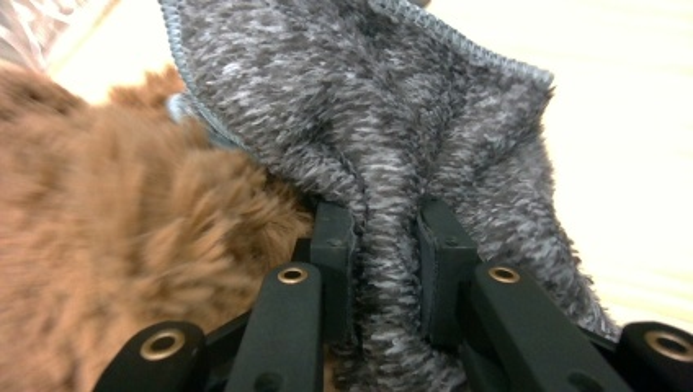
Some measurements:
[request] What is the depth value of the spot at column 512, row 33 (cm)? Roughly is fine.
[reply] It's 23cm away.
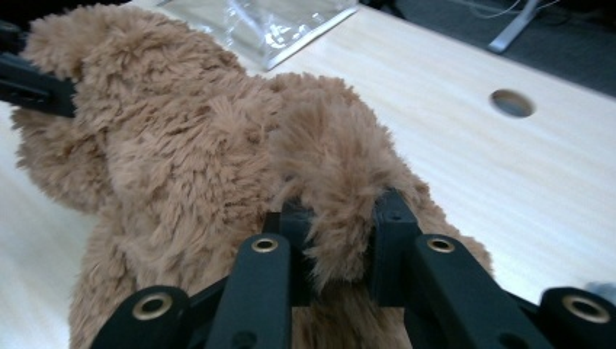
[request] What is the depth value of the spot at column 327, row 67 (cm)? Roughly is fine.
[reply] It's 40cm away.
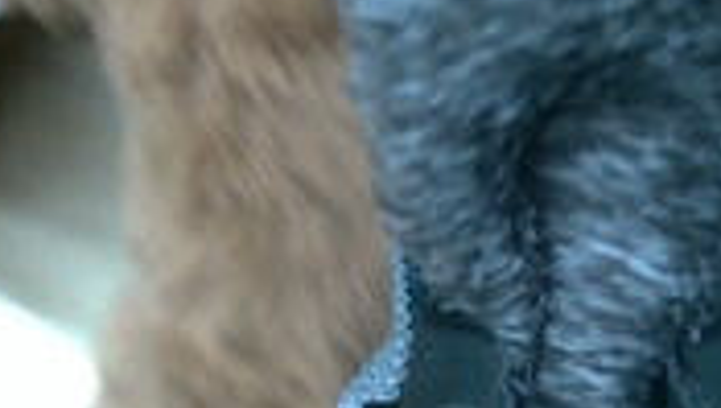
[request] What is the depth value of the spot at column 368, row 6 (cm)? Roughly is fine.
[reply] It's 8cm away.
